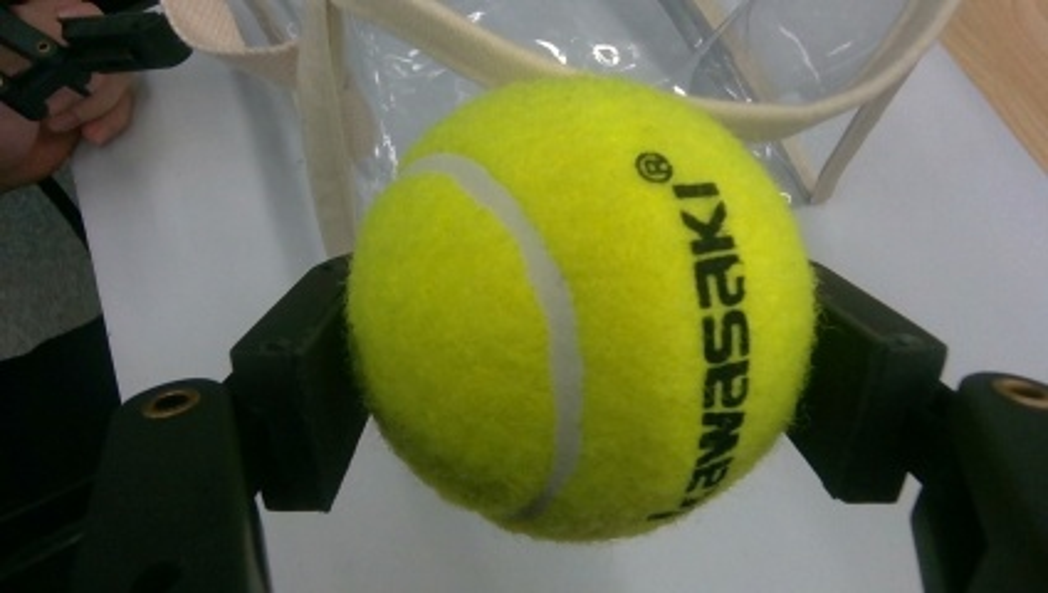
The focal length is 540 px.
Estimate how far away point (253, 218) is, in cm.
30.8
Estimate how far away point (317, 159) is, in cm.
13.7
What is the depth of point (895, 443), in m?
0.076
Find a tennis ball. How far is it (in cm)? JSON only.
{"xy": [584, 302], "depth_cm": 6.0}
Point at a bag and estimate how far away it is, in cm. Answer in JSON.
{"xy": [792, 67], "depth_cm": 30.0}
